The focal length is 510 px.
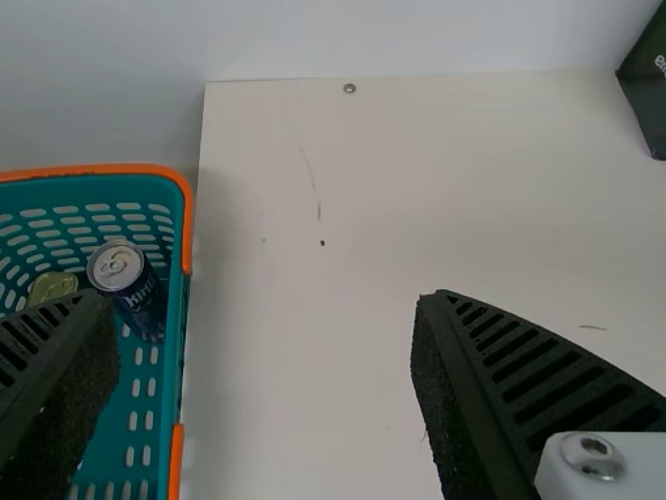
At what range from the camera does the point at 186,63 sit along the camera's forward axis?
1.891ft

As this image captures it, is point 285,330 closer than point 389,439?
No

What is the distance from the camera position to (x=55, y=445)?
3.31 inches

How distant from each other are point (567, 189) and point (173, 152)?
498mm

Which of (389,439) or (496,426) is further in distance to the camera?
(389,439)

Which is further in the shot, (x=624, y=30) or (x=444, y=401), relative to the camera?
(x=624, y=30)

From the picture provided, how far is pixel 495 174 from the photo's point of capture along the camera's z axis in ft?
1.81

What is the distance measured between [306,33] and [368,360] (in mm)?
353

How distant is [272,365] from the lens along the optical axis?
44.8cm

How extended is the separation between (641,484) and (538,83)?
62.5 centimetres

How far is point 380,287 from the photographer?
0.49 m

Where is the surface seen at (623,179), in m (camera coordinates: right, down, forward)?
(0.304, -0.073, 0.553)

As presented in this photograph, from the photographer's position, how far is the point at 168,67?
580 millimetres

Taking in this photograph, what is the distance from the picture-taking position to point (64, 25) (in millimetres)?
522

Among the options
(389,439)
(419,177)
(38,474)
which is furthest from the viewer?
(419,177)

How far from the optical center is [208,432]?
1.378ft

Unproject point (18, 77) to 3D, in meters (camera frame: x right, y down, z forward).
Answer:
(-0.368, -0.202, 0.574)

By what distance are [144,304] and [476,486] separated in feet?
1.55

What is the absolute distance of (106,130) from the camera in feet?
2.16

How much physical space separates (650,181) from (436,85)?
0.25 metres

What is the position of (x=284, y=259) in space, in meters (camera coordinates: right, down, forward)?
(-0.048, 0.010, 0.497)

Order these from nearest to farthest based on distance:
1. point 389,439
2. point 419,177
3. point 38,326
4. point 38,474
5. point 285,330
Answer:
point 38,474 < point 38,326 < point 389,439 < point 285,330 < point 419,177

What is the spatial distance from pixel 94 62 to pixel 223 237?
264 millimetres
